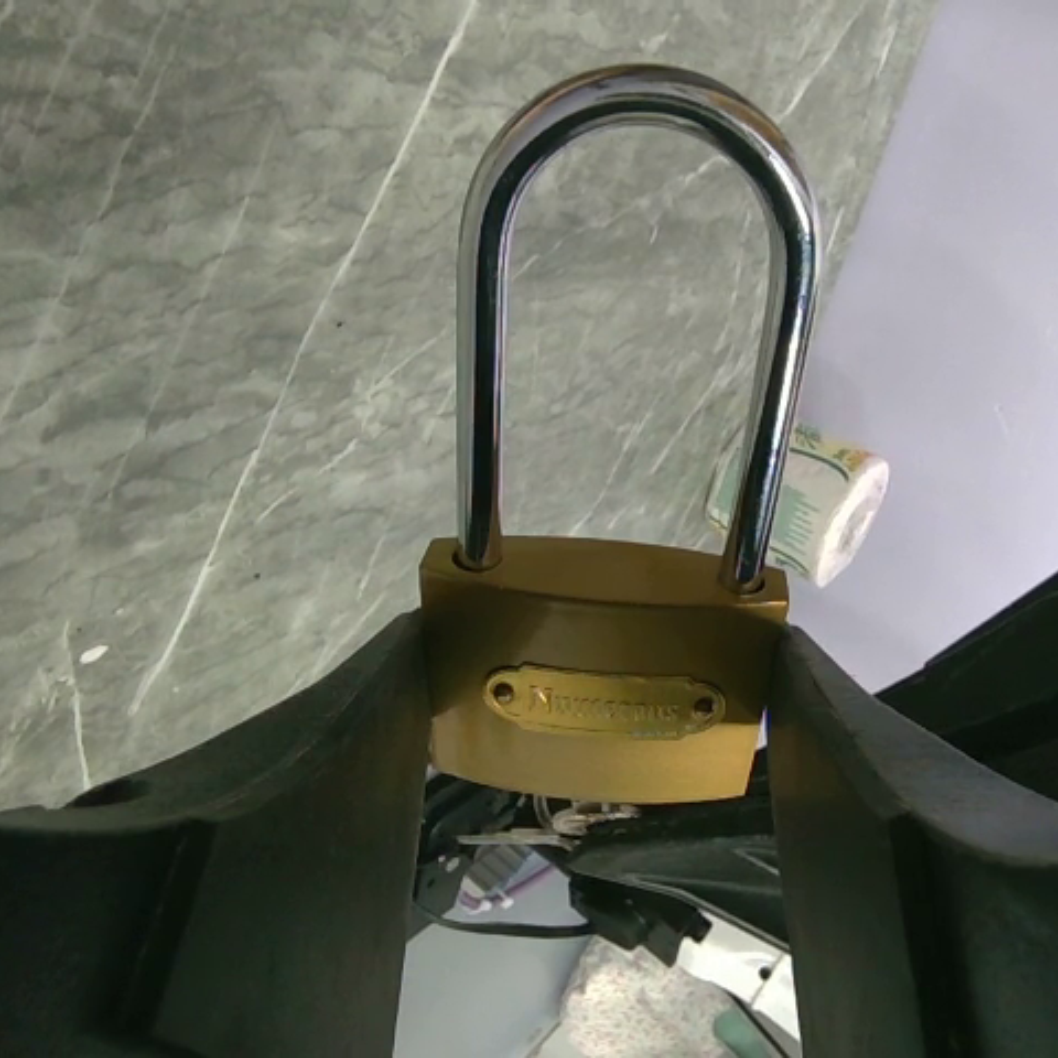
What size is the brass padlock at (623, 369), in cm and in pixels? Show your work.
Real size ≈ 11.0 cm
Opposite edges: (585, 799), (651, 66)
Size in the image = √((651 - 585)² + (799 - 66)²) = 736 px
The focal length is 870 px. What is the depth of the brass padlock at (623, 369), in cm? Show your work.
Distance from the camera = focal length · real size / size in the image = 870 · 11.0 / 736 = 13.0 cm
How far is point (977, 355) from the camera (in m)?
0.635
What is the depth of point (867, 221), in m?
0.655
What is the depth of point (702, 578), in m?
0.133
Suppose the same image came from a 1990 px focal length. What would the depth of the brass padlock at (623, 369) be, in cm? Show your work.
Distance from the camera = focal length · real size / size in the image = 1990 · 11.0 / 736 = 29.7 cm
